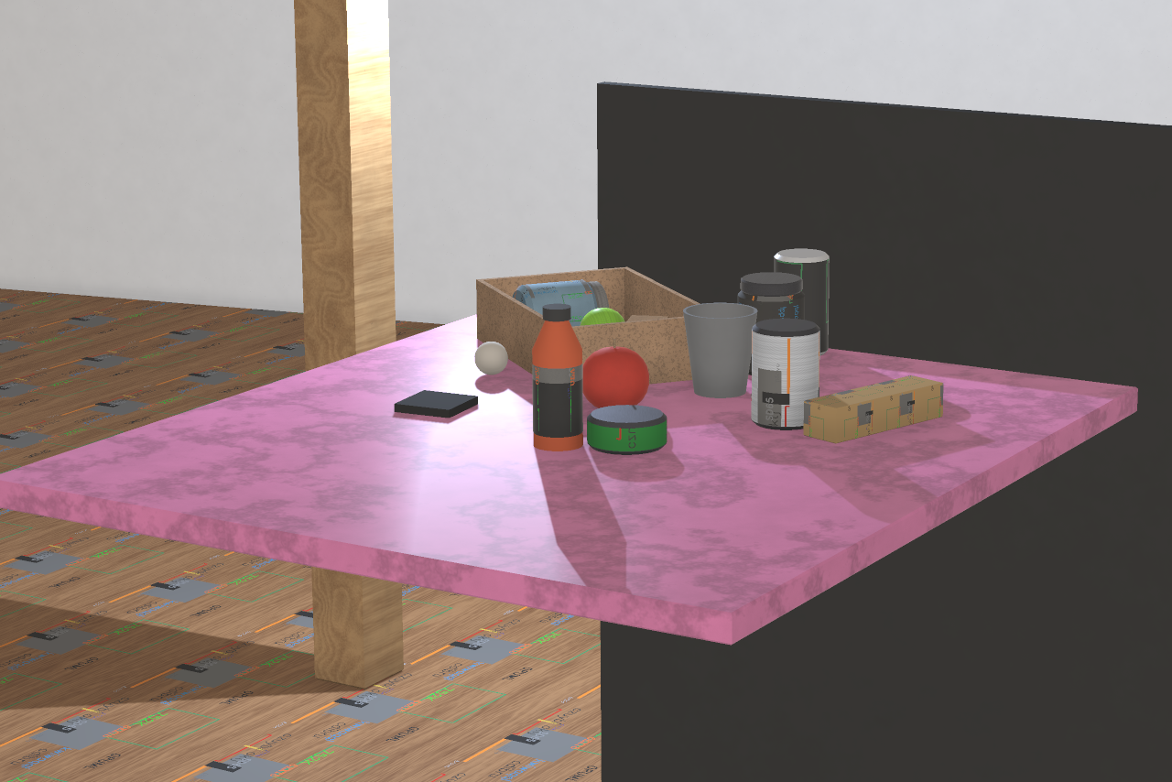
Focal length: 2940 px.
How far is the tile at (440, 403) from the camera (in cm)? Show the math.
Actual span ~ 7.8 cm
Edges: (401, 400), (470, 407)
Span in the image = sqrt((470 - 401)**2 + (407 - 400)**2) = 69 px
Distance = focal length * actual span / span in the image = 2940 * 7.8 / 69 = 332.3 cm
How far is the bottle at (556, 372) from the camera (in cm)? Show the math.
Actual span ~ 15.6 cm
Edges: (556, 304), (558, 450)
Span in the image = sqrt((558 - 556)**2 + (450 - 304)**2) = 146 px
Distance = focal length * actual span / span in the image = 2940 * 15.6 / 146 = 314.1 cm
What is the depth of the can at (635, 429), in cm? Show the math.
Actual span ~ 8.3 cm
Edges: (587, 429), (666, 429)
Span in the image = 666 - 587 = 79 px
Distance = focal length * actual span / span in the image = 2940 * 8.3 / 79 = 308.9 cm
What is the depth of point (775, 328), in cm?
318.2
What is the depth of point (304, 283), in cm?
461.1
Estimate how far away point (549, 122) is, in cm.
711.0
